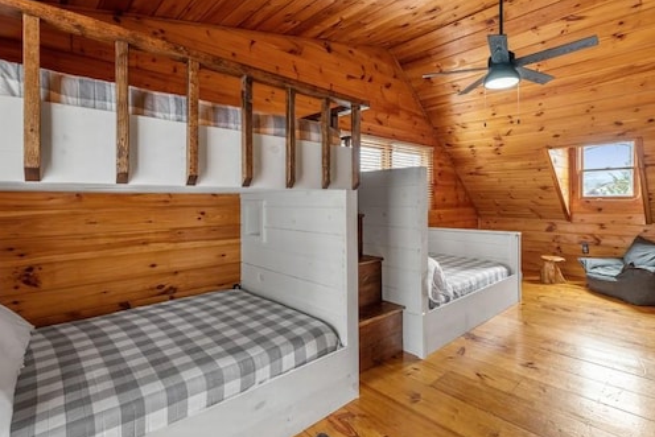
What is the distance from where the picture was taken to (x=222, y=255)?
8.59 ft

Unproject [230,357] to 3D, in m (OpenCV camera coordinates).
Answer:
(-0.40, 0.57, 1.52)

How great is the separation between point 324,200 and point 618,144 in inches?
163

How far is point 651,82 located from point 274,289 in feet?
11.6

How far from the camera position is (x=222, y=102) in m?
2.54

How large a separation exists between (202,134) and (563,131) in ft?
12.5

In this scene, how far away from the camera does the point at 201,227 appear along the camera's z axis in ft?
8.23

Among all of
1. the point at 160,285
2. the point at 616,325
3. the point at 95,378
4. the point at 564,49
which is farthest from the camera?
the point at 616,325

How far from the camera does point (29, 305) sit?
197cm

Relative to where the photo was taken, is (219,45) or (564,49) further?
(219,45)

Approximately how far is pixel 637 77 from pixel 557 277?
239 centimetres

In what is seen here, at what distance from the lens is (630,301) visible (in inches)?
133

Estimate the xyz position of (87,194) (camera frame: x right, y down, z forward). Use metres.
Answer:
(-1.40, -0.15, 2.09)

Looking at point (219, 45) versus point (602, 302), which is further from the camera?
point (602, 302)

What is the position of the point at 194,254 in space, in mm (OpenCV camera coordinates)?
(-923, 241, 2496)

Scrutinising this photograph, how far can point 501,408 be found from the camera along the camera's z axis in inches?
70.9

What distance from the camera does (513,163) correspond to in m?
4.22

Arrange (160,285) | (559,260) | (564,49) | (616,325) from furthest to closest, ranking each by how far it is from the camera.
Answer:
1. (559,260)
2. (616,325)
3. (160,285)
4. (564,49)

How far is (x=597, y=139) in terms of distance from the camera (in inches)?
139

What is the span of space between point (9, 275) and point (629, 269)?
16.0 feet

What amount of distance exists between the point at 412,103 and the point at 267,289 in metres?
2.84

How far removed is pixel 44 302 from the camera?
6.61ft

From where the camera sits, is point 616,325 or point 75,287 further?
point 616,325
